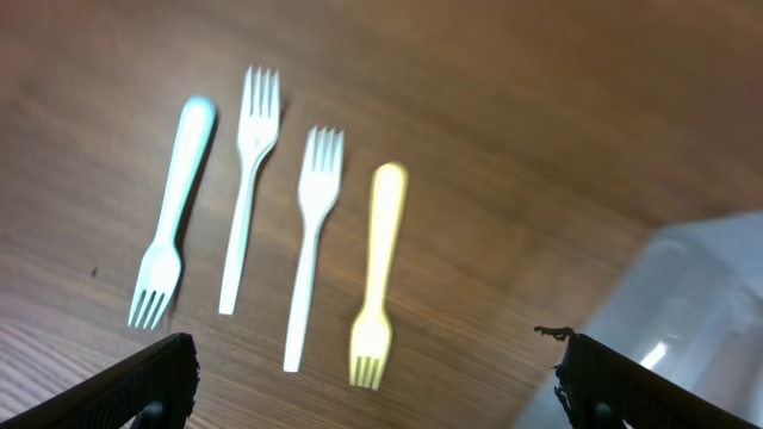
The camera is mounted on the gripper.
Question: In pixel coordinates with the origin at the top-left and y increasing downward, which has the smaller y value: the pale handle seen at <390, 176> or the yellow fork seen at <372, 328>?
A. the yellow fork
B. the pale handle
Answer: B

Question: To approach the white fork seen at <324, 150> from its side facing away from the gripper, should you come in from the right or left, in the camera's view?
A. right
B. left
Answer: B

